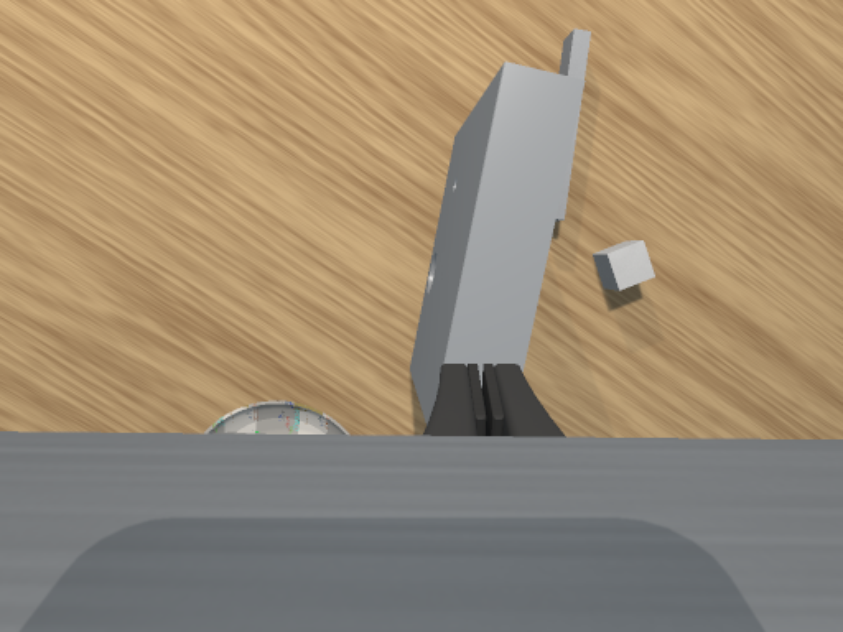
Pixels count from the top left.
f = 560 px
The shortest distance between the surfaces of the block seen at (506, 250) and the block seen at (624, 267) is 3.4 inches.
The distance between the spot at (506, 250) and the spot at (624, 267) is 7.2 inches.
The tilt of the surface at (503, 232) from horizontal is 0°.
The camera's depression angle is 82°.
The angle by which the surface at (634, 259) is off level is 0°.
